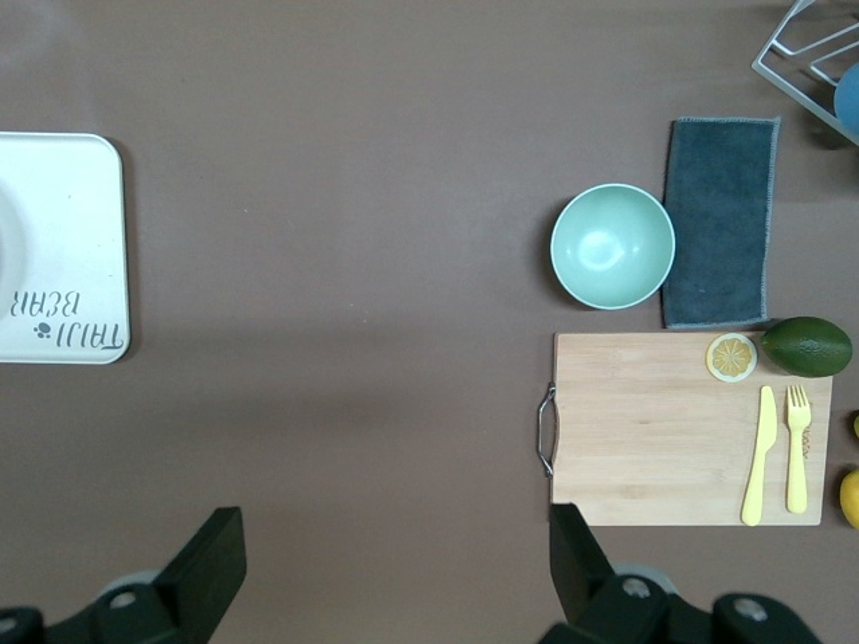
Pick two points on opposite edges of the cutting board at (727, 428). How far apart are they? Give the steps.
Actual size ≈ 32.4 cm
Opposite edges: (557, 428), (827, 428)
Apparent size = 827 - 557 = 270 px
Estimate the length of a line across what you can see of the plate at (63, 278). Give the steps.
Actual size ≈ 26.3 cm
Opposite edges: (65, 134), (65, 362)
Apparent size = 362 - 134 = 228 px
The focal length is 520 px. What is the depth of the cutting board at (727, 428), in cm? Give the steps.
Distance from the camera = focal length * actual size / apparent size = 520 * 32.4 / 270 = 62.4 cm
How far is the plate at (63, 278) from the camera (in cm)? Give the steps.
Distance from the camera = focal length * actual size / apparent size = 520 * 26.3 / 228 = 60.0 cm
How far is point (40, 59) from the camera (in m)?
0.576
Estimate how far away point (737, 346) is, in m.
0.600
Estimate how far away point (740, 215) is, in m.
0.591
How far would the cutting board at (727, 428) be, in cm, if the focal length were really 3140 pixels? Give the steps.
Distance from the camera = focal length * actual size / apparent size = 3140 * 32.4 / 270 = 376.8 cm
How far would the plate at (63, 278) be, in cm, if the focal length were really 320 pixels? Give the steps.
Distance from the camera = focal length * actual size / apparent size = 320 * 26.3 / 228 = 36.9 cm
